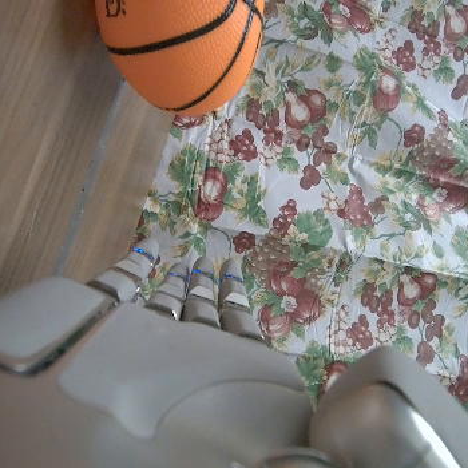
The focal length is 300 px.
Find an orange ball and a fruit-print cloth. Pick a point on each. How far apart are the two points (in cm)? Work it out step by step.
Orange ball: pixel (182, 44), depth: about 17.3 cm
Fruit-print cloth: pixel (364, 178), depth: about 62.1 cm
Difference across the image: about 28.1 cm
Depth difference = 62.1 - 17.3 = 44.8 cm
Straight-line distance = sqrt(difference across the image^2 + depth difference^2) = sqrt(28.1^2 + 44.8^2) = 52.9 cm
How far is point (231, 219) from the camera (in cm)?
54.4
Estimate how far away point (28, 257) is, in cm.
21.2
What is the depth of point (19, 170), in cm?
17.5
